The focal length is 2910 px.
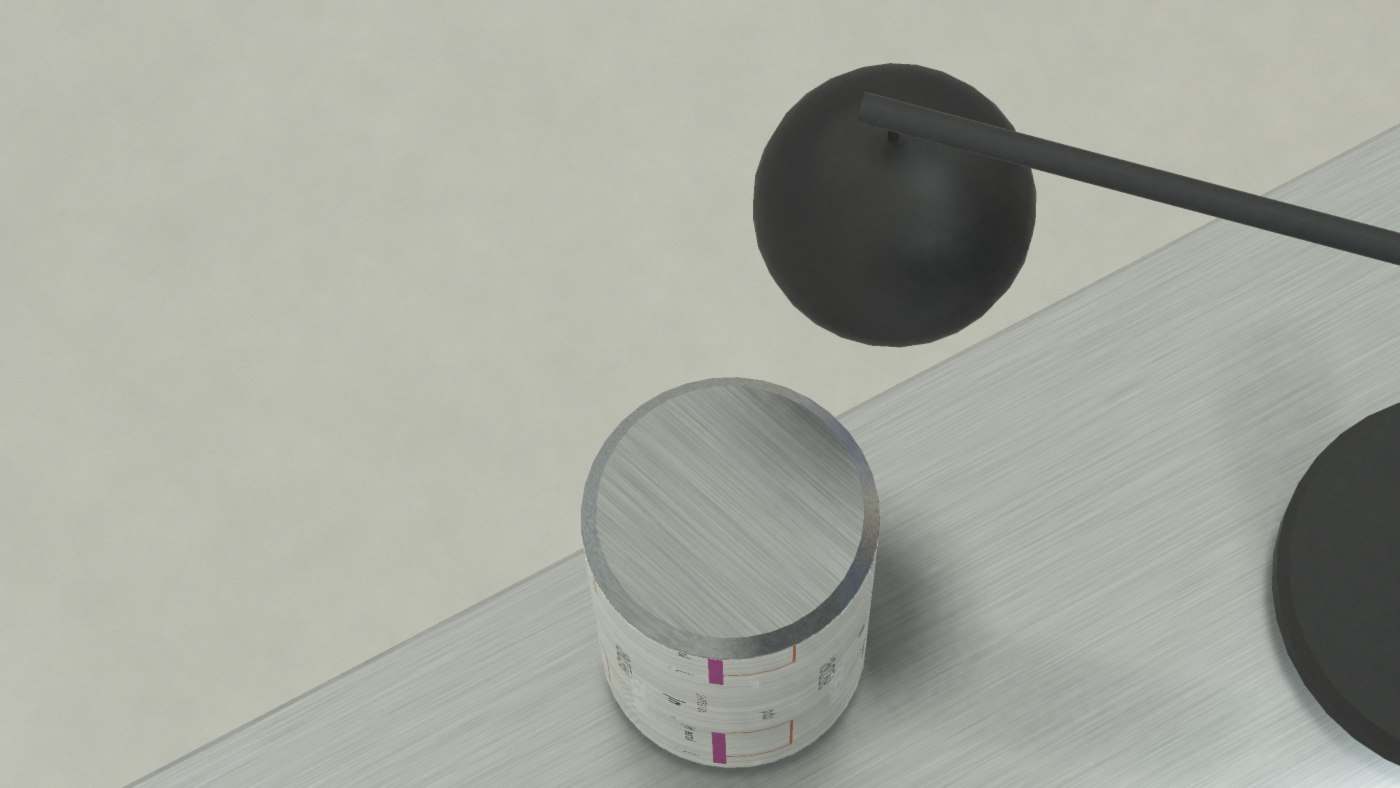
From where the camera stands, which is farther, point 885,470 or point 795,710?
point 885,470

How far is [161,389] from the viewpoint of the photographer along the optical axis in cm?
163.5

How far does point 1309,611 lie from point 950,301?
0.190 meters

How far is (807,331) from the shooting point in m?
1.641

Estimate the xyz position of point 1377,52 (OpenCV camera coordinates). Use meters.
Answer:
(0.396, -0.199, 1.702)

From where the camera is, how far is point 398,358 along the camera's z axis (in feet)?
5.378

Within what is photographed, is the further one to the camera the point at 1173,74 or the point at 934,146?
the point at 1173,74

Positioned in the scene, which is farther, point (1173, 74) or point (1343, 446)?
point (1173, 74)

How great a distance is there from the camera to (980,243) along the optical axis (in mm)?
667

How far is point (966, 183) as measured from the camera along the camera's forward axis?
66.4cm

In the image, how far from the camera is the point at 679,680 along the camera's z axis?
2.398ft

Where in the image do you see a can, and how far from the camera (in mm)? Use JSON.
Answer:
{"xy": [731, 569], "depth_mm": 710}

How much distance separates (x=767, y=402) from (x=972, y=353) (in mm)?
139

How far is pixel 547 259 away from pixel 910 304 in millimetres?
1001

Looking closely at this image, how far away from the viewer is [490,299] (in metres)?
1.652

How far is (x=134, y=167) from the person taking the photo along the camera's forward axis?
1.688 m

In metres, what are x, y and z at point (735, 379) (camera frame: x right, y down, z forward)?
(0.009, -0.004, 0.733)

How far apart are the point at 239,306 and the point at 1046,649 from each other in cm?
91.9
